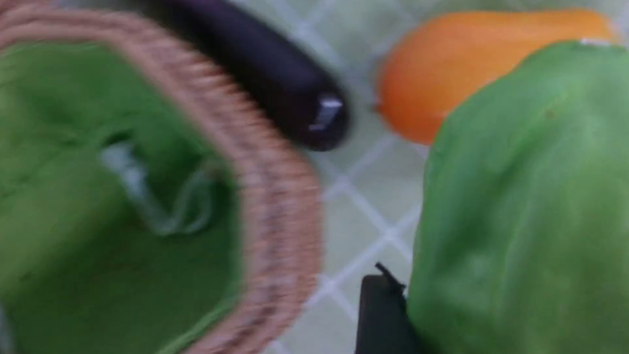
does the gourd at column 562, row 223 sit further than 20 cm away from the lens
A: No
B: Yes

A

does the point at column 2, row 311 sit further than 82 cm away from the lens
A: Yes
B: No

B

does the point at column 575, row 292 sit further than 14 cm away from the lens
A: No
B: Yes

A

does the point at column 333, row 91 sit further than 10 cm away from the lens
A: Yes
B: No

A

does the point at column 386, row 124 sit further than 20 cm away from the lens
A: Yes
B: No

A

does the point at column 50, row 217 sit further than 14 cm away from the lens
A: No
B: Yes

B

In this picture, how far from the camera is the point at column 187, row 161?
A: 34.5 cm
B: 21.1 cm

A

